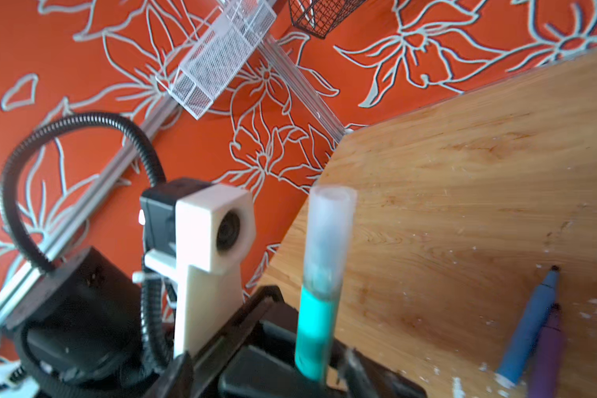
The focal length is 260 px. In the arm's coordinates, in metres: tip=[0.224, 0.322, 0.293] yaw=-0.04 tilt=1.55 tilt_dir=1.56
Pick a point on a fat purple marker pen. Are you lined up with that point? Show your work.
Fat purple marker pen: at (541, 395)
Where the gripper would land if lowered straight down: (314, 395)
Offset right in the image ~ 0.055 m
Offset up in the image ~ 0.064 m
Image right, in the arm's axes = (cos(yaw), sin(yaw)) = (cos(-0.04), sin(-0.04)) = (0.999, -0.040)
Image up, in the arm's axes = (-sin(yaw), cos(yaw)) = (0.040, 0.999)
Move = offset right * image right + offset up * image up = 0.055 * (0.999, -0.040) + 0.064 * (0.040, 0.999) = (0.058, 0.062) m
New position = tip + move = (0.224, 0.322) + (0.058, 0.062) = (0.282, 0.384) m
Length of the move = sqrt(0.058**2 + 0.062**2) = 0.085 m
Lined up (within 0.02 m)? 0.085 >= 0.02, so no
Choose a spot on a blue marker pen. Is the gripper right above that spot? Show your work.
Blue marker pen: at (543, 295)
Where the gripper would land if lowered straight down: (314, 395)
Offset right in the image ~ 0.113 m
Offset up in the image ~ 0.127 m
Image right, in the arm's axes = (cos(yaw), sin(yaw)) = (cos(-0.04), sin(-0.04)) = (0.999, -0.040)
Image up, in the arm's axes = (-sin(yaw), cos(yaw)) = (0.040, 0.999)
Move = offset right * image right + offset up * image up = 0.113 * (0.999, -0.040) + 0.127 * (0.040, 0.999) = (0.118, 0.122) m
New position = tip + move = (0.224, 0.322) + (0.118, 0.122) = (0.342, 0.444) m
Length of the move = sqrt(0.118**2 + 0.122**2) = 0.170 m
Lined up (within 0.02 m)? 0.170 >= 0.02, so no
